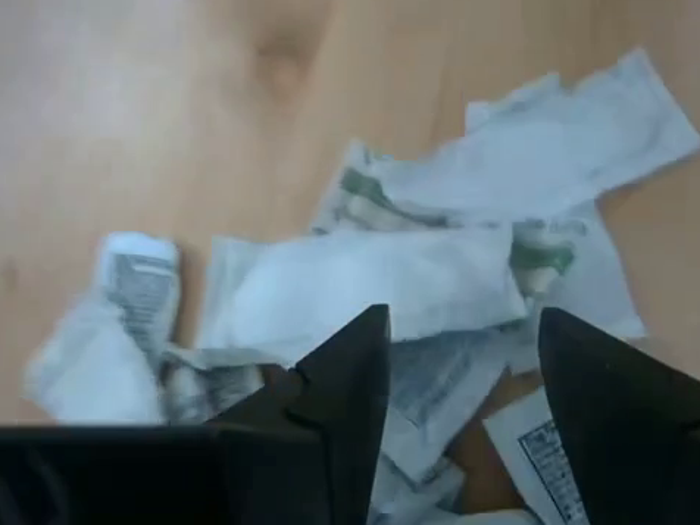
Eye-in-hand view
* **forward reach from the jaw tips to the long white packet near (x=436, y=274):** 2 cm
